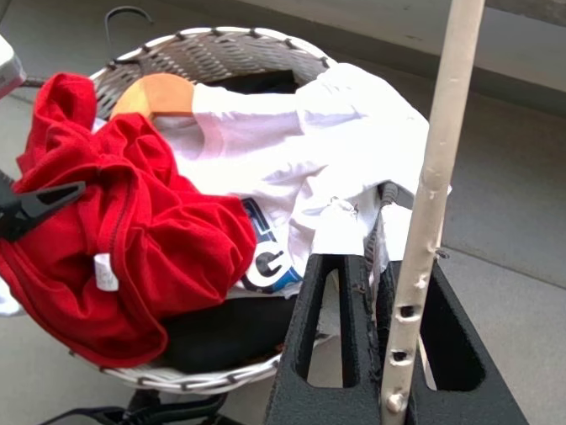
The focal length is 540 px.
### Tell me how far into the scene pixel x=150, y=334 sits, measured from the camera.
Looks like 47.9 cm.

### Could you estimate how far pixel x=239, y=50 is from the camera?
56.6 cm.

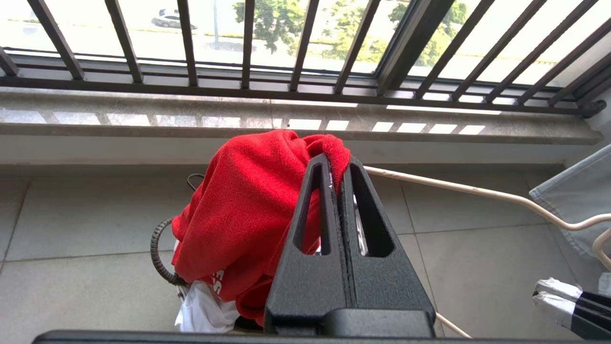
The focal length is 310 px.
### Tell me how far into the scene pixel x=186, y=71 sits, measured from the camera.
Looks like 77.9 cm.

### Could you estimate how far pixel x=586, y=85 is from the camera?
104.7 cm.

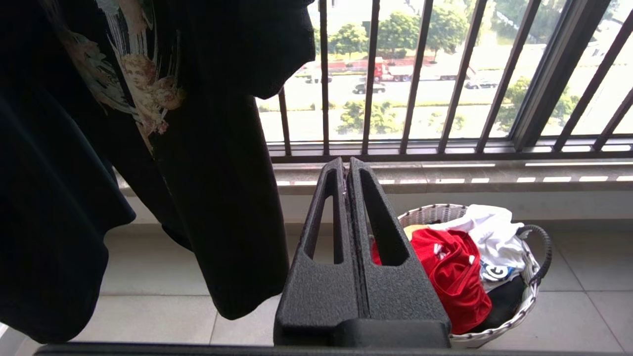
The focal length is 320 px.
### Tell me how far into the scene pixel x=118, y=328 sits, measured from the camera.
Looks like 101.9 cm.

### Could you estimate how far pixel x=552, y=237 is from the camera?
117.4 cm.

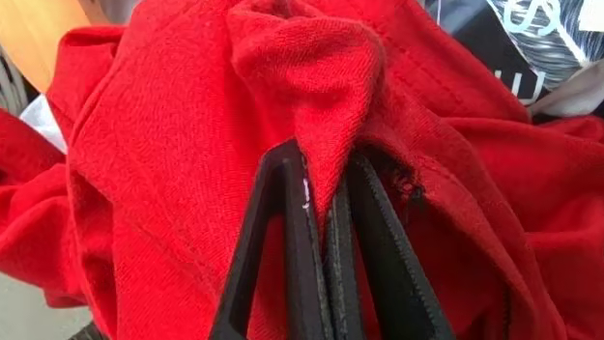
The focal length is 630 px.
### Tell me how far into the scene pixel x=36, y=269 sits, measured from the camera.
Looks like 23.4 cm.

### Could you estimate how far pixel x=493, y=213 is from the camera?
15.7 cm.

